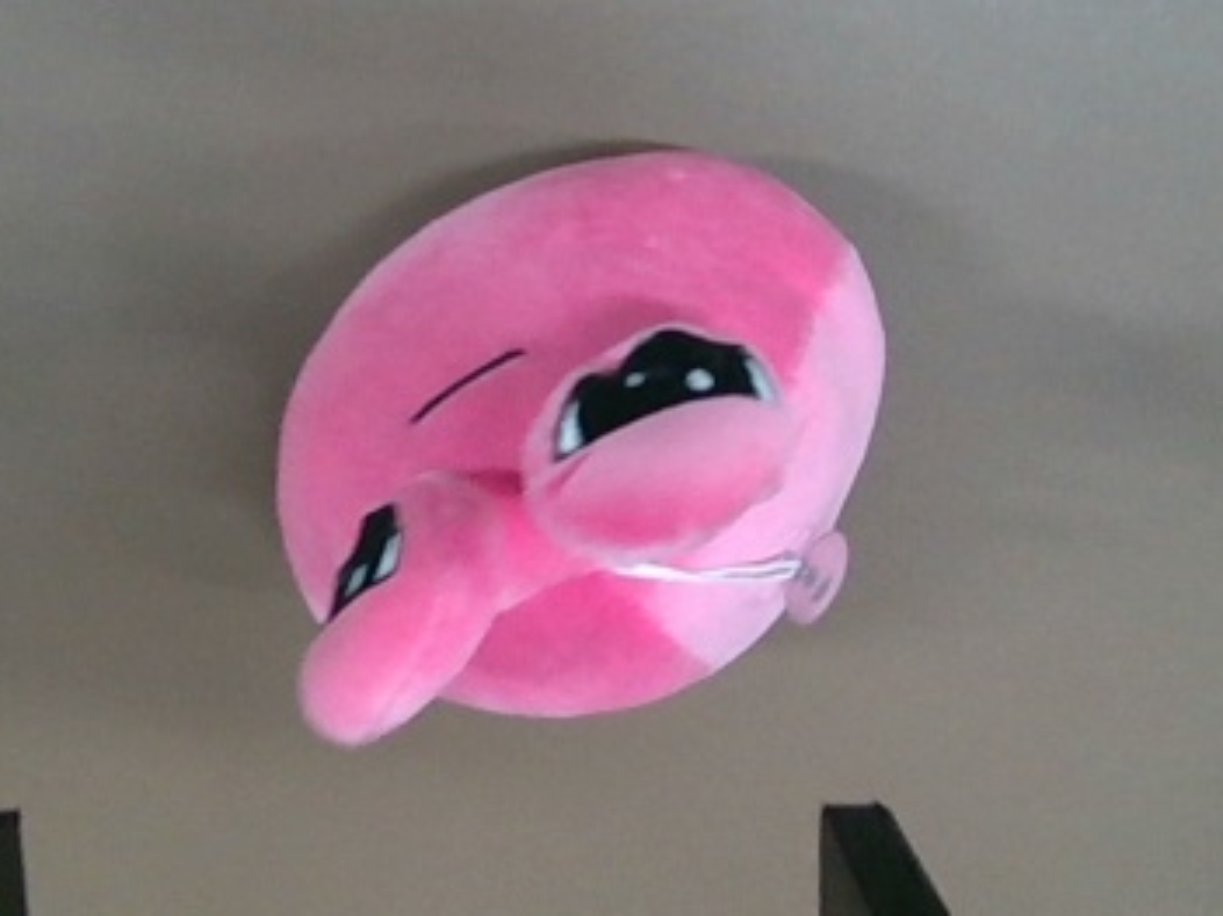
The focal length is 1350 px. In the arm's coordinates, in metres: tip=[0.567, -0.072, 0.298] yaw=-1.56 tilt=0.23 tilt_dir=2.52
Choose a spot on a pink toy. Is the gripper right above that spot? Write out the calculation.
Pink toy: pixel (580, 426)
Spot straight below the gripper: (542, 424)
Gap right in the picture ≈ 0.009 m
Gap up in the picture ≈ 0.001 m
Picture right, in the arm's axes = (cos(yaw), sin(yaw)) = (cos(-1.56), sin(-1.56)) = (0.011, -1.000)
Picture up, in the arm's axes = (-sin(yaw), cos(yaw)) = (1.000, 0.011)
Move = gap right × picture right + gap up × picture up = 0.009 × (0.011, -1.000) + 0.001 × (1.000, 0.011) = (0.001, -0.009) m
Target = tip + move = (0.567, -0.072) + (0.001, -0.009) = (0.568, -0.081) m
Length of the move = √(0.001² + (-0.009)²) = 0.009 m
Lined up (within 0.02 m)? 0.009 < 0.02, so yes
